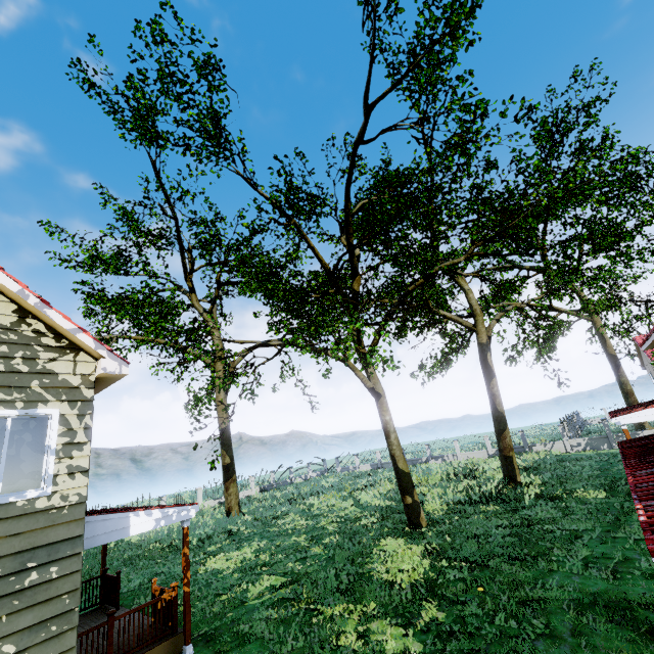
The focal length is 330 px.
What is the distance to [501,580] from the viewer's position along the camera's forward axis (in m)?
8.63

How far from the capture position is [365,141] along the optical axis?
1386 cm

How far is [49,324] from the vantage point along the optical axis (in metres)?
6.11

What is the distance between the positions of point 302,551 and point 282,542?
107 inches

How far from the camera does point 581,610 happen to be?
684 cm

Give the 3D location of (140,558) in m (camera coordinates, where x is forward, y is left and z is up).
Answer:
(17.39, 9.92, -12.31)

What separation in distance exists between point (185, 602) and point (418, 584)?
6221 millimetres

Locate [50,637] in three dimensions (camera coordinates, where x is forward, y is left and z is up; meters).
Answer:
(4.86, 4.11, -4.61)

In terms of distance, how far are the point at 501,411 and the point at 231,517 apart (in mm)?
18974

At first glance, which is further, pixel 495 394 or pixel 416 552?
pixel 495 394

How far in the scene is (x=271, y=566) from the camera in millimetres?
12875

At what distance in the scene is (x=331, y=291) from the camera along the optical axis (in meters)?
20.2

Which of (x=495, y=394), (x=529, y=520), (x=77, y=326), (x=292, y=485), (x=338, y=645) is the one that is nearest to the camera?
(x=77, y=326)

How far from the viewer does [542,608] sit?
7152 mm

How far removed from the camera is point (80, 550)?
17.8ft

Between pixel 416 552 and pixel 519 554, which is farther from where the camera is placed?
pixel 416 552

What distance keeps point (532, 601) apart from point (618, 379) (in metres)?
36.2

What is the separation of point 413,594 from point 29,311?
1091cm

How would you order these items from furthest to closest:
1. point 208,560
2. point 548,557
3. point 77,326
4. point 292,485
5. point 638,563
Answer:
point 292,485 → point 208,560 → point 548,557 → point 638,563 → point 77,326

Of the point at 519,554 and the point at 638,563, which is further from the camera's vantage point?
the point at 519,554

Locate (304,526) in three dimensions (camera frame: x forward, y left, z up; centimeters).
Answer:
(1838, 129, -1123)

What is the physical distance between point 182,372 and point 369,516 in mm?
12382

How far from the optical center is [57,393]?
5.89m
